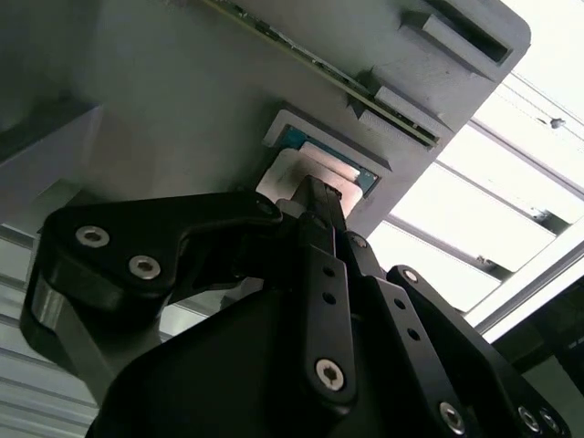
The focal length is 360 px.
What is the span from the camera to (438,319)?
0.105m

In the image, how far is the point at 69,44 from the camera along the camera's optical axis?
144 millimetres

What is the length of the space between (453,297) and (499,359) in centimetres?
14.0

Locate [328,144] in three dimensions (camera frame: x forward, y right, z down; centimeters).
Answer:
(15.4, 1.6, -3.0)

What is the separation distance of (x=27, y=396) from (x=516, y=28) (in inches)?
15.97

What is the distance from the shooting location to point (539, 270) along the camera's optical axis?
20.9cm

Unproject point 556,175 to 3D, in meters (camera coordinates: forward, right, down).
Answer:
(0.180, 0.134, -0.020)

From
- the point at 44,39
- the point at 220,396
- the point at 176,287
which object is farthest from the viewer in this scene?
the point at 44,39

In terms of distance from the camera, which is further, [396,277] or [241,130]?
[241,130]

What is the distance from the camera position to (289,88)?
0.152 metres

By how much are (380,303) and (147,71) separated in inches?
5.12

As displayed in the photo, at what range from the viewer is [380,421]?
68 millimetres

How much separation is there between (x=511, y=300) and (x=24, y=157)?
0.261 m

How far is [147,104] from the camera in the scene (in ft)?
0.514

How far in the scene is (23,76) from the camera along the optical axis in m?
0.151

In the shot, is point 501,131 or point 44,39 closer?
point 44,39

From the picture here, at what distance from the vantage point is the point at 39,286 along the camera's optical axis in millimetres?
73

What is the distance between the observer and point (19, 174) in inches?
4.71

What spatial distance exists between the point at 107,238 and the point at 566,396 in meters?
1.842

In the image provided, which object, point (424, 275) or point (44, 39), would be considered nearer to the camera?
point (44, 39)

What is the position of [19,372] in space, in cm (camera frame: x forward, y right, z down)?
(27.8, -21.1, 12.2)

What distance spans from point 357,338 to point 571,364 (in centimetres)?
135.7

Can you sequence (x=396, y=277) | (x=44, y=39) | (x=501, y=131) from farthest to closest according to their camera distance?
1. (x=501, y=131)
2. (x=44, y=39)
3. (x=396, y=277)
